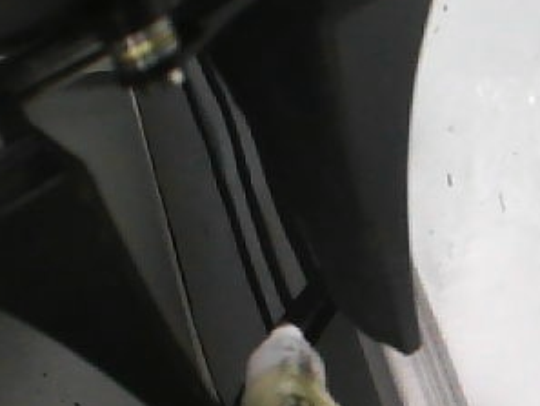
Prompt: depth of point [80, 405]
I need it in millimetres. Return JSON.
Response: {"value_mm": 1196}

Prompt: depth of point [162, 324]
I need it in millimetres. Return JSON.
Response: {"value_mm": 134}

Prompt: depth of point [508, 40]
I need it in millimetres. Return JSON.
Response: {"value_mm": 283}

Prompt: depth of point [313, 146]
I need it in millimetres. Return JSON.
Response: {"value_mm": 147}

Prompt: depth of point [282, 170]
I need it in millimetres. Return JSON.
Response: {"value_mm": 162}

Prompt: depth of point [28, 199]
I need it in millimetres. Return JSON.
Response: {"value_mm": 112}

